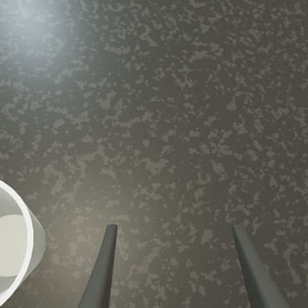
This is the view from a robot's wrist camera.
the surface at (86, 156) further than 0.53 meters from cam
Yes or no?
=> no
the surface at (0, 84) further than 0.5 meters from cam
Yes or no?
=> no
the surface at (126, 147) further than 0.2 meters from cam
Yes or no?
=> yes
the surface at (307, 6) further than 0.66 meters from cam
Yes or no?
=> no
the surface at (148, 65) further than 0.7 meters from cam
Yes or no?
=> no
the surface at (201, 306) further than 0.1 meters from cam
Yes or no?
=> yes
